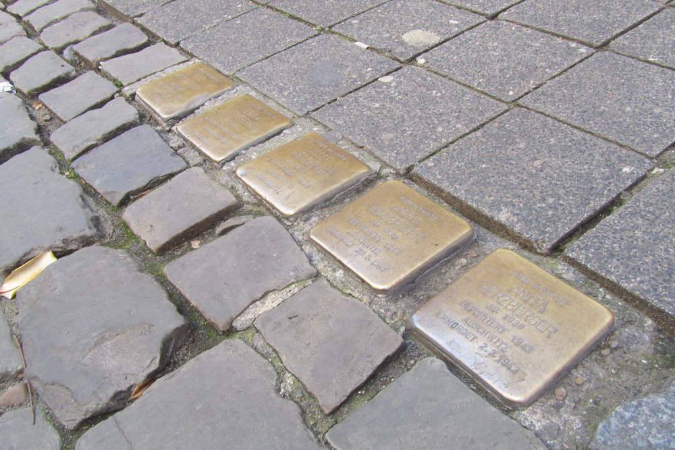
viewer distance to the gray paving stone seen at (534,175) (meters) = 0.65
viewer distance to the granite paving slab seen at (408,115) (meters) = 0.74
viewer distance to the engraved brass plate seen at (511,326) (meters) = 0.54
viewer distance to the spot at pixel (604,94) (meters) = 0.73
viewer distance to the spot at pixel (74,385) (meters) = 0.56
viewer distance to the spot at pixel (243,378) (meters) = 0.55
